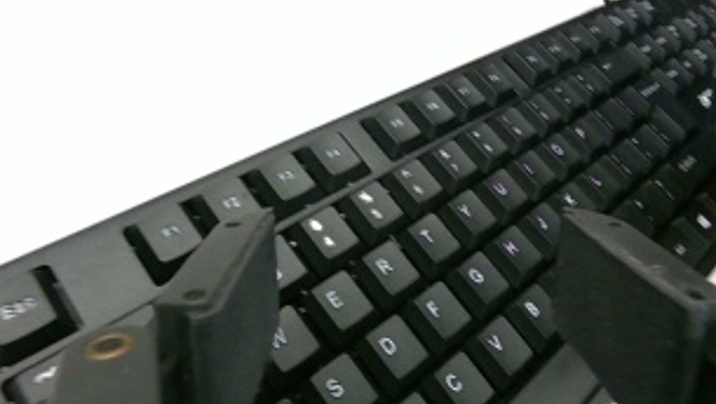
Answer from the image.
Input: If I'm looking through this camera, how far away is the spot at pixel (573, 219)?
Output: The spot at pixel (573, 219) has a depth from the camera of 9.2 cm.
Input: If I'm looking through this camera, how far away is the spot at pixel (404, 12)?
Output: The spot at pixel (404, 12) has a depth from the camera of 25.3 cm.
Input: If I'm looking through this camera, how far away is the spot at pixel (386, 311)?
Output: The spot at pixel (386, 311) has a depth from the camera of 14.7 cm.
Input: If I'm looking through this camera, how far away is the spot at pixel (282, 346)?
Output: The spot at pixel (282, 346) has a depth from the camera of 12.9 cm.
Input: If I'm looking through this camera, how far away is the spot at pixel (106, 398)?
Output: The spot at pixel (106, 398) has a depth from the camera of 5.7 cm.
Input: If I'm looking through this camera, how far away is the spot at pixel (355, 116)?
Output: The spot at pixel (355, 116) has a depth from the camera of 18.0 cm.
